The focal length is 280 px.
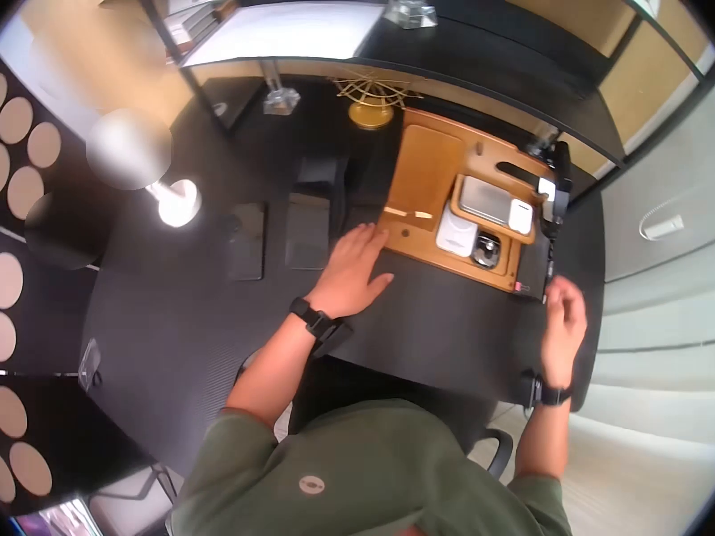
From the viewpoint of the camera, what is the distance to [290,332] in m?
0.369

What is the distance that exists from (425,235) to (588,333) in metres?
0.419

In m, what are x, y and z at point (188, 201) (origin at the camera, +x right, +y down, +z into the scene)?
(-0.354, -0.141, 0.488)

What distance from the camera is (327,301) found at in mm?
387

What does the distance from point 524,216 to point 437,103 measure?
370 mm

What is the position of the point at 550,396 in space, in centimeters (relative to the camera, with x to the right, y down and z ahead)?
(29.0, 19.0, 30.4)

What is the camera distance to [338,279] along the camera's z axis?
1.320 feet

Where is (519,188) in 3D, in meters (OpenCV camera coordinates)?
(0.273, -0.134, 0.394)

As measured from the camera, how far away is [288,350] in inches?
14.20

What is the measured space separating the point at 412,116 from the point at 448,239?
0.214m

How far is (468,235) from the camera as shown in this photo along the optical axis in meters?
0.452

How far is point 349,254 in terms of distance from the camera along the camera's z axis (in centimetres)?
43.3

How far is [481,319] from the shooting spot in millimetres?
458

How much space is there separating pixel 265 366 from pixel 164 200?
1.413 feet

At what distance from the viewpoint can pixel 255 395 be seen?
33.7 cm

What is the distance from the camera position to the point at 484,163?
1.260 ft
